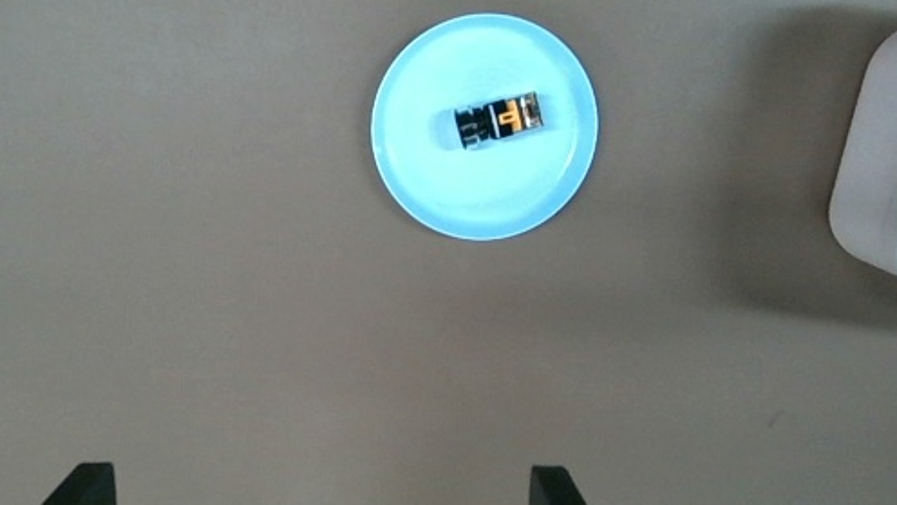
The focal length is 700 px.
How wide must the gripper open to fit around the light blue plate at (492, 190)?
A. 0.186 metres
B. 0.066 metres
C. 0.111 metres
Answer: A
